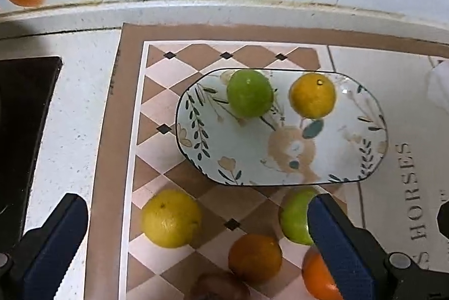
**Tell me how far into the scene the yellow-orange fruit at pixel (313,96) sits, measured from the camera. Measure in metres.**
About 0.348m.

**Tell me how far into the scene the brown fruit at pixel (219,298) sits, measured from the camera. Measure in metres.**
About 0.243m.

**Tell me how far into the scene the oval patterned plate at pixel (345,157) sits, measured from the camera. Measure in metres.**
About 0.358m.

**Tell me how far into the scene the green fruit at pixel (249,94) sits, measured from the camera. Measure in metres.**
About 0.356m.

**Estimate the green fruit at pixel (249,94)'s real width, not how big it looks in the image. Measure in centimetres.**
About 5.5cm.

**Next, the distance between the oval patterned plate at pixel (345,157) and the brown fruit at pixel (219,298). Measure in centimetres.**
About 23.3cm.

